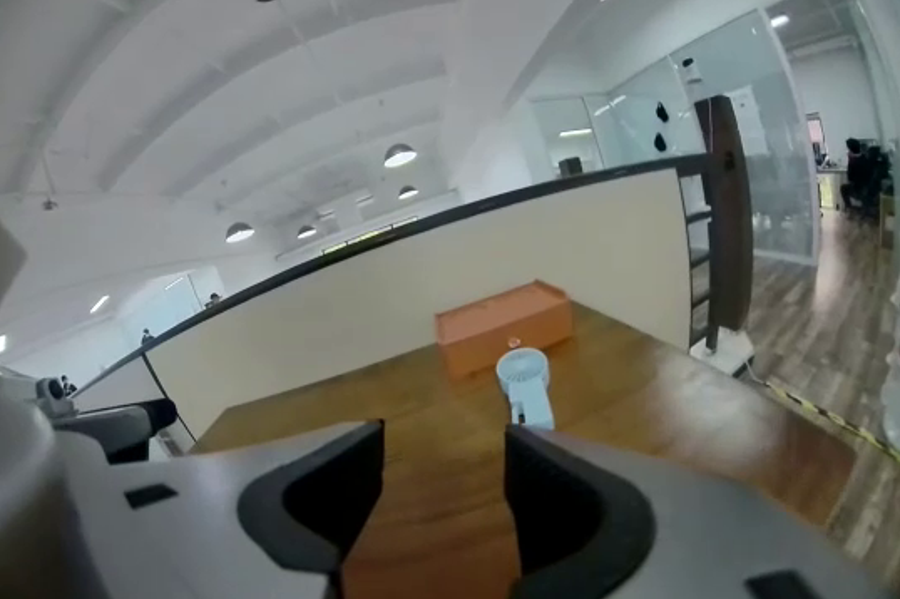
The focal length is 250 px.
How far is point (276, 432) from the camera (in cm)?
42.4
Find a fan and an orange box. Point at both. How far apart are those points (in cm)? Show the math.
Fan: at (526, 382), depth ≈ 30.6 cm
Orange box: at (504, 328), depth ≈ 41.6 cm
Difference across the image ≈ 5.8 cm
Depth difference = 41.6 − 30.6 = 11.0 cm
Total distance = √(difference across the image² + depth difference²) = √(5.8² + 11.0²) = 12.4 cm
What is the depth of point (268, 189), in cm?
417.8
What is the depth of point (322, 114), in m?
3.097
